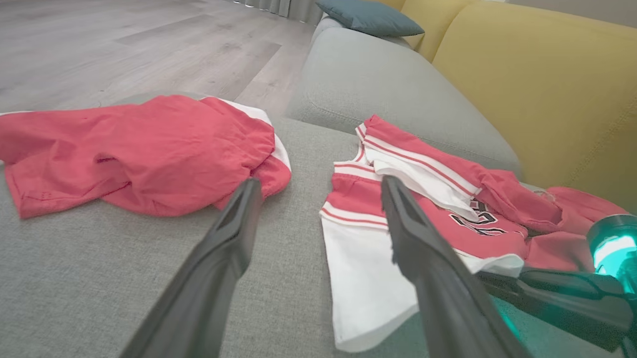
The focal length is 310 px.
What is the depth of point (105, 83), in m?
1.133
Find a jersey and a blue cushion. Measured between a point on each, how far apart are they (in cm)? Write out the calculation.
Jersey: at (453, 228), depth ≈ 30.5 cm
Blue cushion: at (370, 15), depth ≈ 160.2 cm
Gap across the image ≈ 84.7 cm
Depth gap = 160.2 − 30.5 = 129.7 cm
Distance = √(gap across the image² + depth gap²) = √(84.7² + 129.7²) = 154.9 cm
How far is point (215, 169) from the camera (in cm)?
24.2
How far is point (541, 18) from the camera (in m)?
0.889
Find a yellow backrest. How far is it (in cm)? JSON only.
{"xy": [544, 84], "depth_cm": 75.8}
